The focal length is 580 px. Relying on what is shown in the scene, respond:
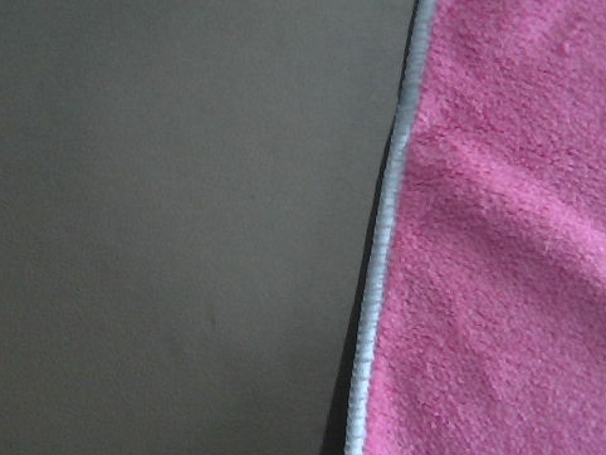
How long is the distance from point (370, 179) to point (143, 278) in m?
0.075

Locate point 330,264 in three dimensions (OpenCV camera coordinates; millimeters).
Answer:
(8, 11, 177)

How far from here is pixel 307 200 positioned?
0.589 ft

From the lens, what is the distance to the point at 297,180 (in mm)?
180

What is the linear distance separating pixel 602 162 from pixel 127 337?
0.161 m

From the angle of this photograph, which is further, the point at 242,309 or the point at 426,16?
the point at 426,16

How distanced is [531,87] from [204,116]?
0.107 meters

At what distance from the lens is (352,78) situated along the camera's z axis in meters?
0.188

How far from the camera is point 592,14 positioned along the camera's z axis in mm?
202

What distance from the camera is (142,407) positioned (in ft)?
0.538

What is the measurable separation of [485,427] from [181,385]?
0.092 meters

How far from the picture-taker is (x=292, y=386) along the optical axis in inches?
6.69

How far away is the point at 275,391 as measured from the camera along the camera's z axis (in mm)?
169

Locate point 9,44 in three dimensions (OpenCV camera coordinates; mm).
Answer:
(-86, -53, 176)

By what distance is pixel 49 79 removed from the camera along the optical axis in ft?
0.577

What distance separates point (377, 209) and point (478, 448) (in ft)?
0.258

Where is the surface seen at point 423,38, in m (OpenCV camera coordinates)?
(0.039, -0.062, 0.193)

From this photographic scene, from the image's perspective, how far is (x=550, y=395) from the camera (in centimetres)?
17.7

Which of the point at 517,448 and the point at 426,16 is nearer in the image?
the point at 517,448

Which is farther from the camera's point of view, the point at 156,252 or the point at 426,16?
the point at 426,16
